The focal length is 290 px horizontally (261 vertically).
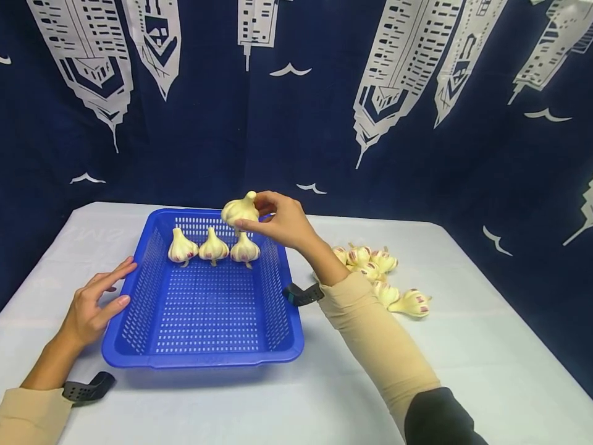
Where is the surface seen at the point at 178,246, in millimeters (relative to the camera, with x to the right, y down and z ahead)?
(-238, 53, 572)

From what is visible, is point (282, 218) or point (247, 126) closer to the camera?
point (282, 218)

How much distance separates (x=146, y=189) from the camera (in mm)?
733

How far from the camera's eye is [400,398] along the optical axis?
344 mm

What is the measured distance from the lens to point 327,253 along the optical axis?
1.386 feet

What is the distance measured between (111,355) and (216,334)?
7.11 inches

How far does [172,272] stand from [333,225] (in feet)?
1.46

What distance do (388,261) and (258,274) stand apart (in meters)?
0.29

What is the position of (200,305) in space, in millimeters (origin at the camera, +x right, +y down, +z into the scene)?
(-179, 172, 531)

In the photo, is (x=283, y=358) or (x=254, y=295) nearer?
(x=283, y=358)

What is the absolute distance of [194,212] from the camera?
0.61 m

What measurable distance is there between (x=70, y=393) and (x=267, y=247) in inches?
16.13

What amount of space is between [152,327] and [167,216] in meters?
0.24

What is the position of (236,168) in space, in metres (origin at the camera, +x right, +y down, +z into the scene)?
(-0.147, -0.146, 0.714)

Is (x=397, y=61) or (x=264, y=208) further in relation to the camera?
(x=397, y=61)

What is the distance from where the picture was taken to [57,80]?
0.49 m

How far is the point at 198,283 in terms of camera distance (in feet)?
1.87

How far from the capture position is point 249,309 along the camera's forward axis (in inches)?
21.77

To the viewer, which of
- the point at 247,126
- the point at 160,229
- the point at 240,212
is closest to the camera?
the point at 240,212

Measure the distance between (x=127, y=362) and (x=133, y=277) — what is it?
0.14 meters

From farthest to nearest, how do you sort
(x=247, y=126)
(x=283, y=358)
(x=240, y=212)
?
(x=247, y=126)
(x=240, y=212)
(x=283, y=358)

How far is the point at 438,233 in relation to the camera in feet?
2.87

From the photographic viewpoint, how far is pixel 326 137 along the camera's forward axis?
70.3 centimetres
